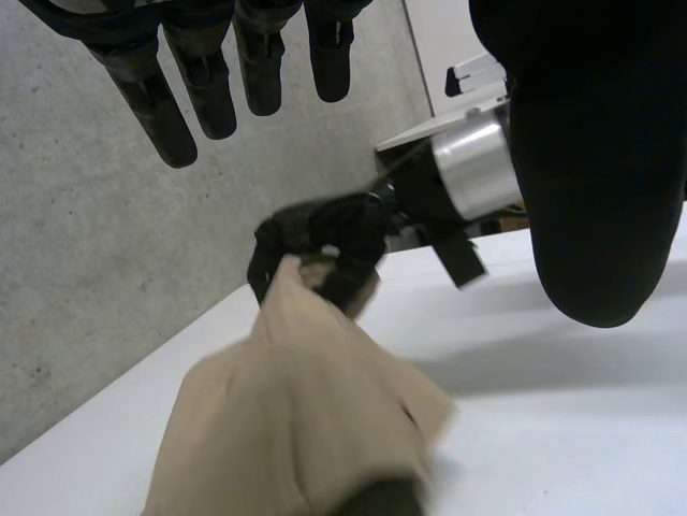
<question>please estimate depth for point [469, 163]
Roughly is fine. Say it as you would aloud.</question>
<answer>Twenty-six centimetres</answer>
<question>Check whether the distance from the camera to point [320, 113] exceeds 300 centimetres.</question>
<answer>No</answer>
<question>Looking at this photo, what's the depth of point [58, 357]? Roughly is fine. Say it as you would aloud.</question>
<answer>Sixty centimetres</answer>
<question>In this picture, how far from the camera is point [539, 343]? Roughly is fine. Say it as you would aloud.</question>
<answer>Thirty-nine centimetres</answer>
